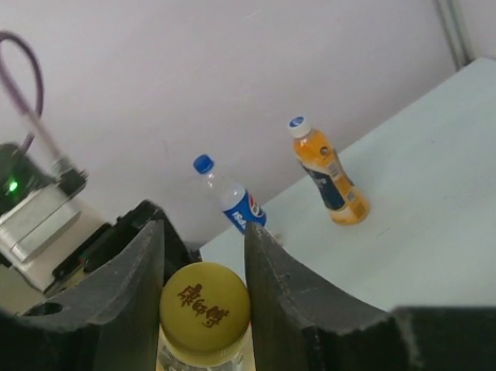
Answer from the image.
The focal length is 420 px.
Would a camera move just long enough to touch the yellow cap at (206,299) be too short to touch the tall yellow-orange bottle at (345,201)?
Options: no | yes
yes

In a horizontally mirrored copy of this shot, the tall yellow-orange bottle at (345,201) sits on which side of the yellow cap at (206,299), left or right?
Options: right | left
left

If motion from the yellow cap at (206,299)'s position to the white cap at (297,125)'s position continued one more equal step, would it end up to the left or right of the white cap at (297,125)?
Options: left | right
right

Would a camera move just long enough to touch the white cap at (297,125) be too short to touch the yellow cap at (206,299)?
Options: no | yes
no

